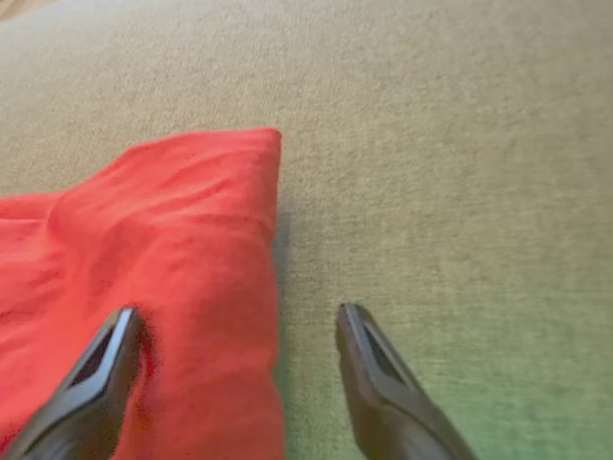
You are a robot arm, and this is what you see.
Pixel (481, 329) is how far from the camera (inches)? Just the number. 4.8
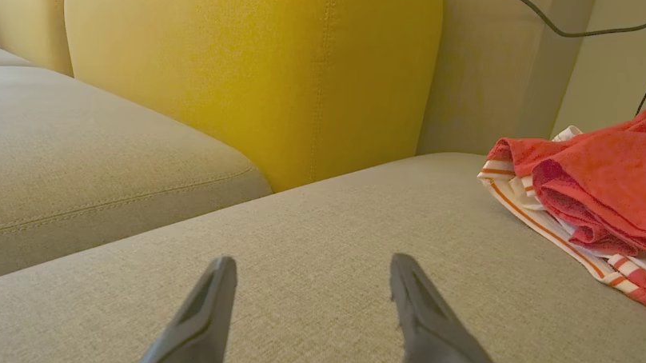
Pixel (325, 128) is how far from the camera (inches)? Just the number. 23.5
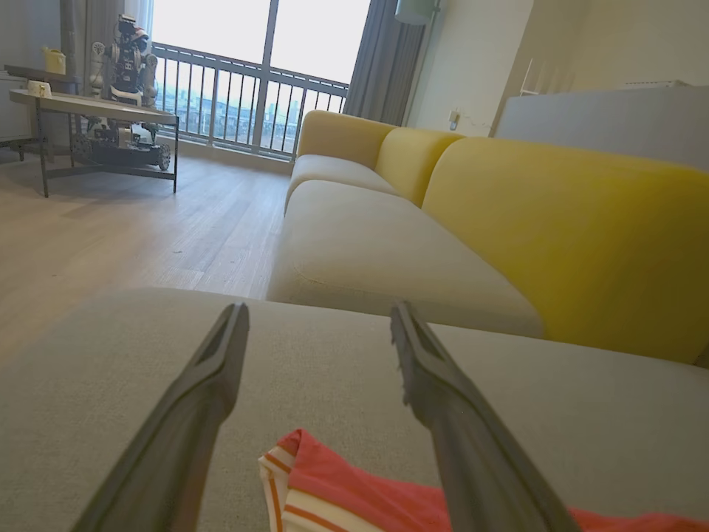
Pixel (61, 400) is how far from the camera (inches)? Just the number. 10.1
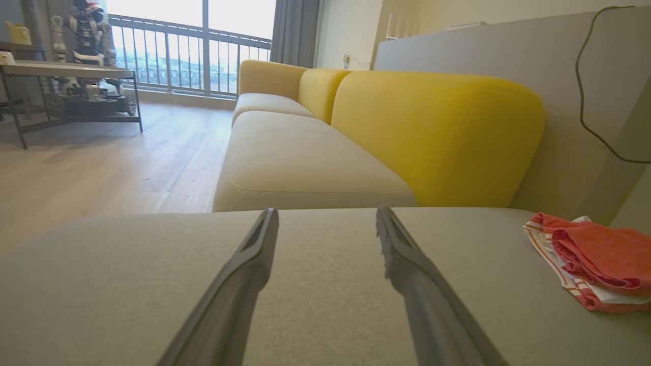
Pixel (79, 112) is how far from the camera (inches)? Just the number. 80.5
